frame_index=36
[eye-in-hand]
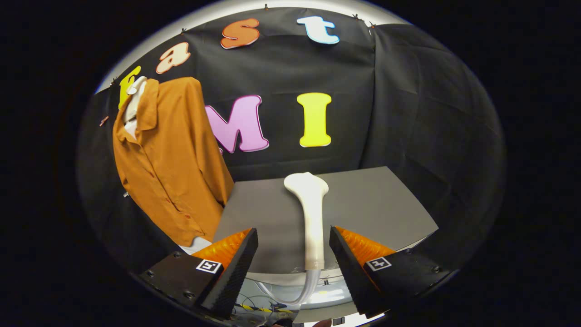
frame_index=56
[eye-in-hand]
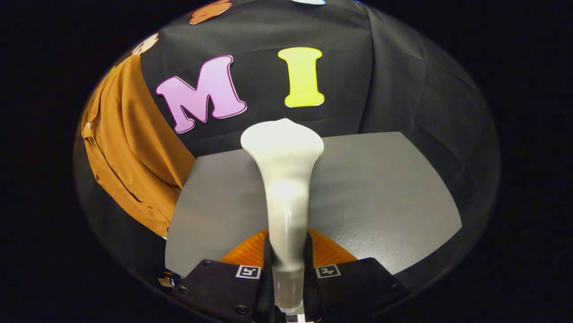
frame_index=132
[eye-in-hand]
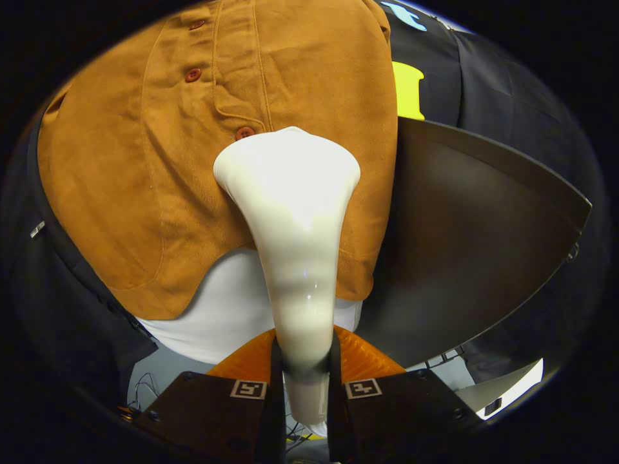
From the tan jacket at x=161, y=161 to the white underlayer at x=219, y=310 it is 0.179 m.
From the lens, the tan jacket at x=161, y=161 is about 0.124 m away.
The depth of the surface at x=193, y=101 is 0.108 m.
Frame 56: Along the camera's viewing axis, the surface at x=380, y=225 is 0.159 m out.
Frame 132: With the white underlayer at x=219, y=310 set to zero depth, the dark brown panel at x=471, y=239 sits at -0.101 m.
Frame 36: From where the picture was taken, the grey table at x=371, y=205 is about 0.327 m away.
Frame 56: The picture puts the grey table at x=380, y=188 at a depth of 0.200 m.
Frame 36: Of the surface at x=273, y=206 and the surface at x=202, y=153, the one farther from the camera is the surface at x=273, y=206.
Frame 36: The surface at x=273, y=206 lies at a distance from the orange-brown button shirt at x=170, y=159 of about 0.290 m.
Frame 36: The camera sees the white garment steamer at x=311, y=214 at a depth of 0.281 m.
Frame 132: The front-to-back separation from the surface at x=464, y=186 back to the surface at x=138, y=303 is 0.079 m.
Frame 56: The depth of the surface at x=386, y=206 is 0.177 m.
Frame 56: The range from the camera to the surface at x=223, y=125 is 0.581 m.
